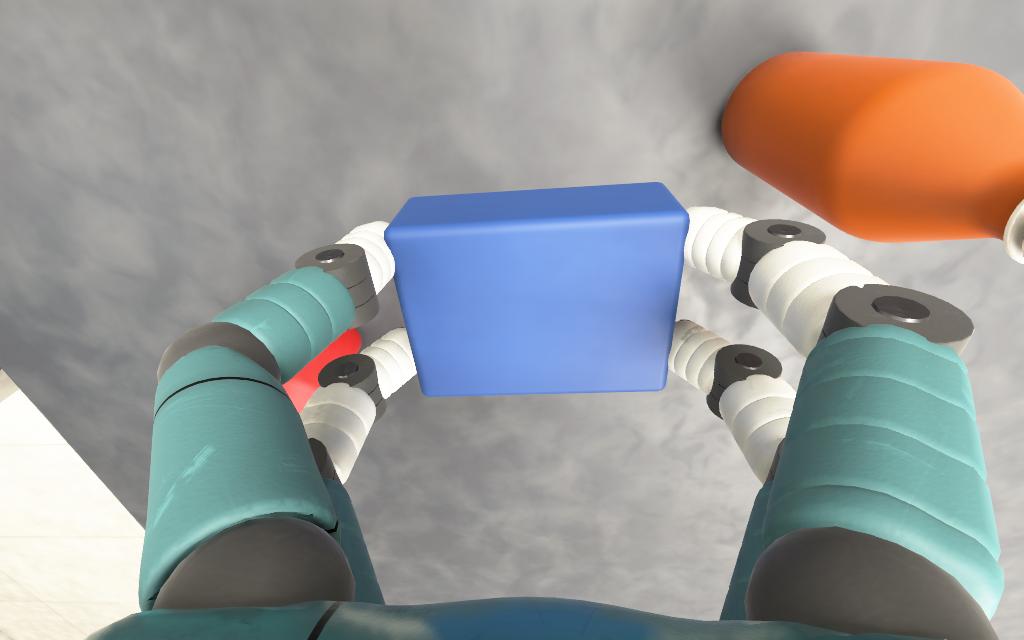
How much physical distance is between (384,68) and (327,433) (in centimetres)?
21.4

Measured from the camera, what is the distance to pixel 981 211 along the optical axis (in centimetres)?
12.2

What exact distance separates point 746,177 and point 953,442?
0.836 ft

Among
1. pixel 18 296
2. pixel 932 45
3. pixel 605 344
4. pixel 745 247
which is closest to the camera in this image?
pixel 745 247

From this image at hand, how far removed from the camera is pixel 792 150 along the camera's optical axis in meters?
0.178

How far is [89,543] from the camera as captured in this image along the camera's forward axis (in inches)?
79.38

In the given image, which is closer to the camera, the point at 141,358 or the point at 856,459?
the point at 856,459

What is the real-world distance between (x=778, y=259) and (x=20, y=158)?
1.370 ft

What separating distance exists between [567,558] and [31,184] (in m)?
0.558

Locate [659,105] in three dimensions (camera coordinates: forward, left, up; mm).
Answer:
(246, -82, 119)

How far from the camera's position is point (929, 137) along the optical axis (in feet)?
0.431

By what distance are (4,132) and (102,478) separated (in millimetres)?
351

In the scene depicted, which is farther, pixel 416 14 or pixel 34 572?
pixel 34 572

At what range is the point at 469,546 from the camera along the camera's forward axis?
0.494 m

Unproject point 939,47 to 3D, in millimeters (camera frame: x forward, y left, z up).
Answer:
(226, -218, 139)

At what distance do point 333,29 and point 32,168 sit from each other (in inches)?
8.77

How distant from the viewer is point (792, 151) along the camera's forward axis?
0.584 ft

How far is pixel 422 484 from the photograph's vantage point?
43.8cm

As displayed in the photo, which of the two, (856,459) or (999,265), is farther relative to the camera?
(999,265)

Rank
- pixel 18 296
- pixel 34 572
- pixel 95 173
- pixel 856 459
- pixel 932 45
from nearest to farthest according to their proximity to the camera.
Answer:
pixel 856 459 < pixel 932 45 < pixel 95 173 < pixel 18 296 < pixel 34 572

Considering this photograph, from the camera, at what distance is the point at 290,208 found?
0.288m

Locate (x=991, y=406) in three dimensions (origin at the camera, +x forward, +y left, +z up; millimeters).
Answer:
(353, -382, -69)

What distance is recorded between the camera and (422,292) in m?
0.125
